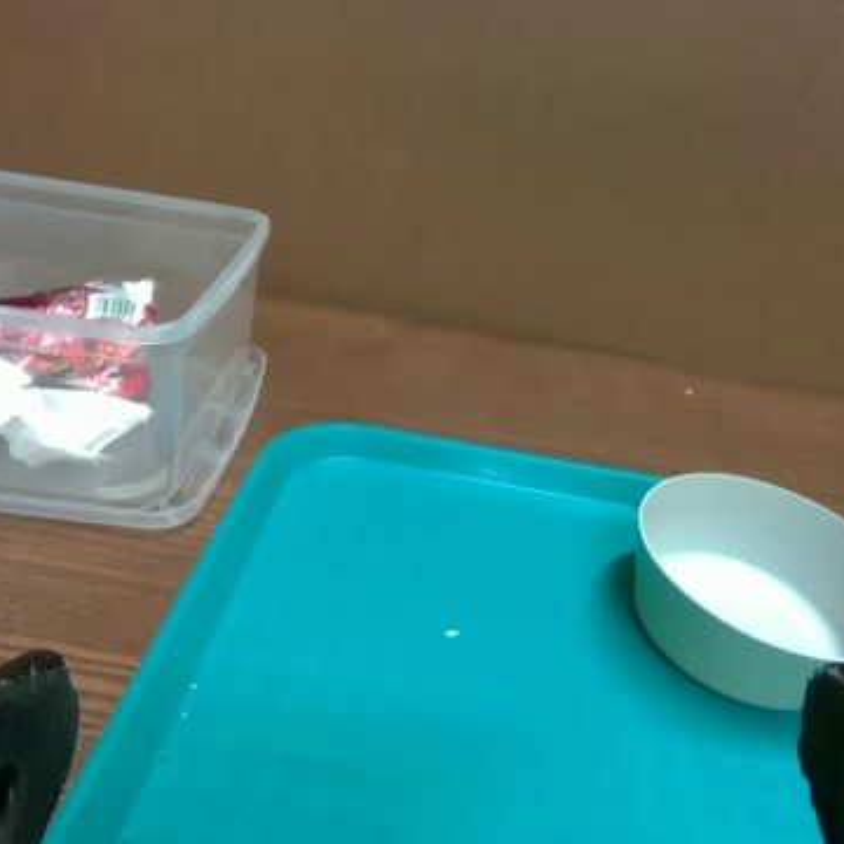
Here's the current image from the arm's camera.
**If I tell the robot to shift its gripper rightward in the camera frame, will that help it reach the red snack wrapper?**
no

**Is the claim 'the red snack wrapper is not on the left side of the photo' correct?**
no

